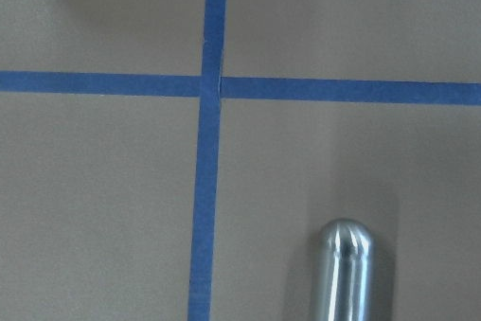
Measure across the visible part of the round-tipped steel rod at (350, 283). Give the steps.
Real size ≈ 2.2 cm
Opposite edges: (316, 280), (371, 286)
Apparent size = √((371 - 316)² + (286 - 280)²) = 55 px
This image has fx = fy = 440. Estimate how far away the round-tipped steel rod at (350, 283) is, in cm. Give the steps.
Distance = focal length × real size / apparent size = 440 × 2.2 / 55 = 17.6 cm
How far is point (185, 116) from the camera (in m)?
0.20
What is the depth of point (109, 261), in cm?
19.9
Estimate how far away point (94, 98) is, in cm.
20.4
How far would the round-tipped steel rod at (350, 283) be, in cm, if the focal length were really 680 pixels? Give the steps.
Distance = focal length × real size / apparent size = 680 × 2.2 / 55 = 27.2 cm
